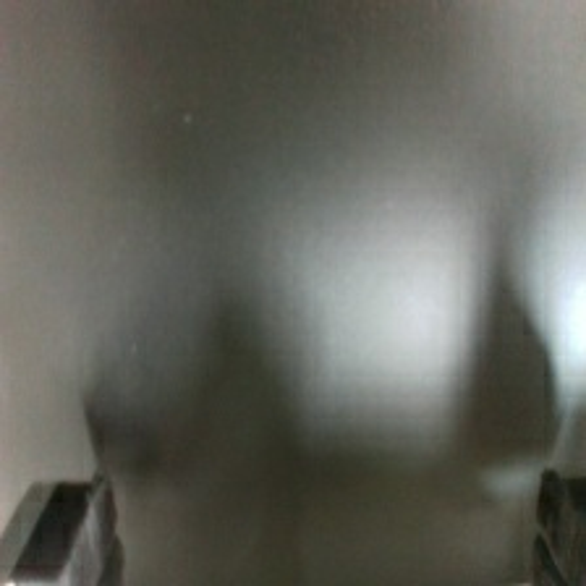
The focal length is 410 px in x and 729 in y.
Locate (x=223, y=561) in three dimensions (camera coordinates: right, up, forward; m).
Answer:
(-0.017, -0.035, 0.095)

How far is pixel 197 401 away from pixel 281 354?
18 mm

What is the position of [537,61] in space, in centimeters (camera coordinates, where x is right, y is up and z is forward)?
(3.9, 2.1, 6.8)

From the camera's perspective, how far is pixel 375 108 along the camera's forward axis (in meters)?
0.069

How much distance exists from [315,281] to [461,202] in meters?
0.027

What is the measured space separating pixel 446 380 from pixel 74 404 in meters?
0.074

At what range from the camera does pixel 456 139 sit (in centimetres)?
7.1

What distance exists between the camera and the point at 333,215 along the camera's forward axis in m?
0.074

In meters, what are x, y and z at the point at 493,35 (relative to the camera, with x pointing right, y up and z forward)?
(0.031, 0.023, 0.067)

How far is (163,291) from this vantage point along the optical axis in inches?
3.01

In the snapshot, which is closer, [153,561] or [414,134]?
[414,134]

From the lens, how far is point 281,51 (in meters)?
0.066

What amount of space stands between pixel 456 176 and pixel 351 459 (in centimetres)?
3.9

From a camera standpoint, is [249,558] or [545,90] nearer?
[545,90]

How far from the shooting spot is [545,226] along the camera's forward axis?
7.6 cm

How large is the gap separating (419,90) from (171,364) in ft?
0.176

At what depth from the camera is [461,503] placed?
93 mm

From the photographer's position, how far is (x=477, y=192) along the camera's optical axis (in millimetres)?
74

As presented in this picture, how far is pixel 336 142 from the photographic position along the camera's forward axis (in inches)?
2.78

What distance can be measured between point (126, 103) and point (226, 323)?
0.090ft
